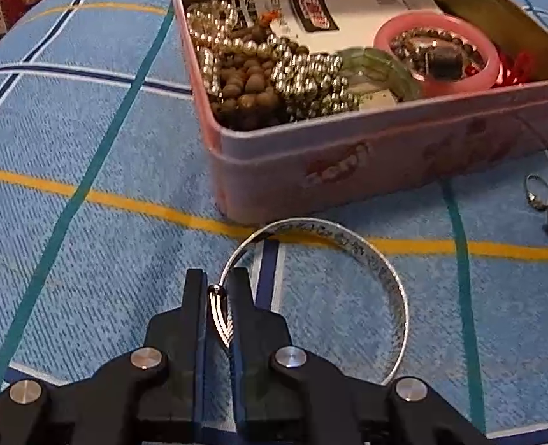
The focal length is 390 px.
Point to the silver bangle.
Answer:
(336, 288)

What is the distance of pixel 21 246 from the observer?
123 mm

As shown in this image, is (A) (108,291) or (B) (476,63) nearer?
(A) (108,291)

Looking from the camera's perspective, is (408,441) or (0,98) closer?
(408,441)

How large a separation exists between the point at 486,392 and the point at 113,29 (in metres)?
0.272

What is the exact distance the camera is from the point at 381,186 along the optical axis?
0.504ft

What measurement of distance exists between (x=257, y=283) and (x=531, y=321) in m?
0.111

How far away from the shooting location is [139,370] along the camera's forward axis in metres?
0.076

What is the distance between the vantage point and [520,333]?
12.6 cm

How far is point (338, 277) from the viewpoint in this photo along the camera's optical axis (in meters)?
0.140

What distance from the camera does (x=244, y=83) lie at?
15.6cm

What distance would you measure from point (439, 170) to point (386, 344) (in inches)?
3.03

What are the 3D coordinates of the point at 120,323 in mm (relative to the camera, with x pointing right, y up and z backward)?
(-48, -33, -116)

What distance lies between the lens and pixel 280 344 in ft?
0.304

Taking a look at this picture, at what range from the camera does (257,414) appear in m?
0.072

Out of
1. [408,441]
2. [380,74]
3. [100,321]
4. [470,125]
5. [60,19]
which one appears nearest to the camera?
[408,441]

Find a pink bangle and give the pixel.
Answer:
[441, 52]

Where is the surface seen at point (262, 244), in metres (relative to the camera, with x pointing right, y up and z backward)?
(-0.004, -0.008, -0.146)

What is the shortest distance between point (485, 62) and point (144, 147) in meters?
0.196

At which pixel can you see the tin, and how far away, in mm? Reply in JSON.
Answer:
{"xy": [399, 148], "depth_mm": 137}
